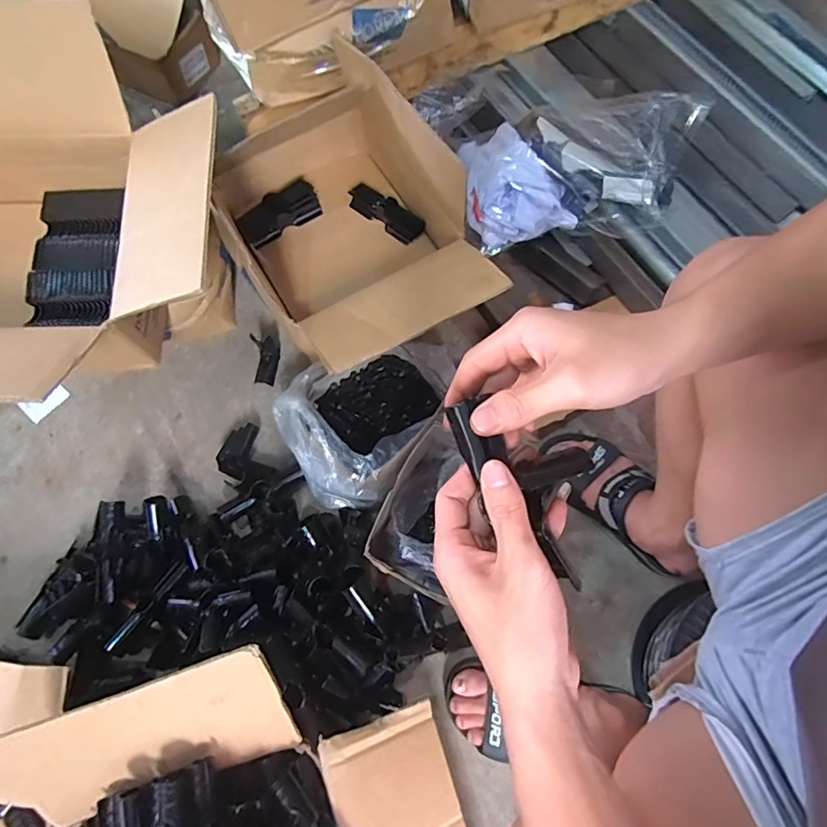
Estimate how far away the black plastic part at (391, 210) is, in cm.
83.5
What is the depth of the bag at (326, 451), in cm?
73.0
